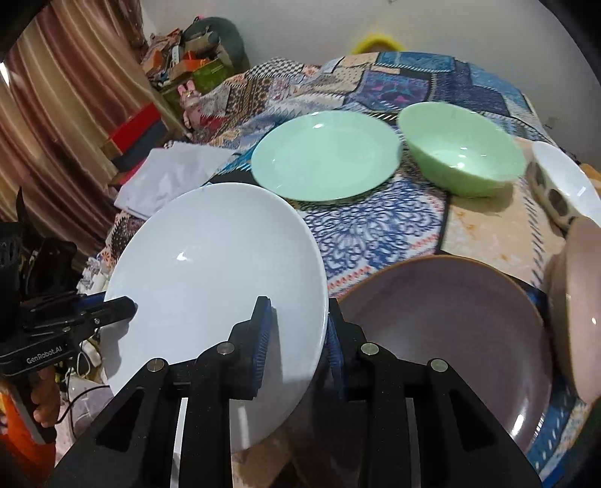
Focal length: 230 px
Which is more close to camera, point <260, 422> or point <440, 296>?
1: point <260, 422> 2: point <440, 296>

1

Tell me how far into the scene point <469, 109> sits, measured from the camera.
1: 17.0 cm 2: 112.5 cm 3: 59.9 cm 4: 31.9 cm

4

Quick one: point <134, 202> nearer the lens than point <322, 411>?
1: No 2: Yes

1

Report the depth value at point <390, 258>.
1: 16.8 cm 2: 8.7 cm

1

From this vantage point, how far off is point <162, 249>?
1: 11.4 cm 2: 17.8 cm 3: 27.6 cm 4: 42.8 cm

2

